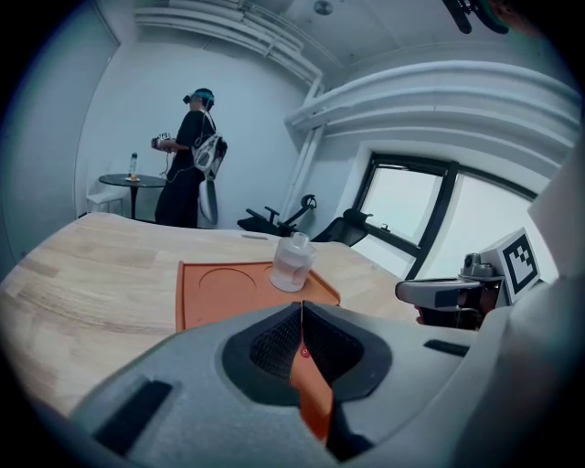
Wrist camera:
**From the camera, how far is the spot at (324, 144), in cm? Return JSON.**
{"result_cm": 175.6}

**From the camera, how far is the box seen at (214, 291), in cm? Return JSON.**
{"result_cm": 16.3}

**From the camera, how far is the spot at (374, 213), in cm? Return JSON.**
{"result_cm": 143.4}

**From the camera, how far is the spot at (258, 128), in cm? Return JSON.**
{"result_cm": 160.7}

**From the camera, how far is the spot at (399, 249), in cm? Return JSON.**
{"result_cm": 114.2}

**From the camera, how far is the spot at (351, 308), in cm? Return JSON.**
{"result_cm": 32.6}

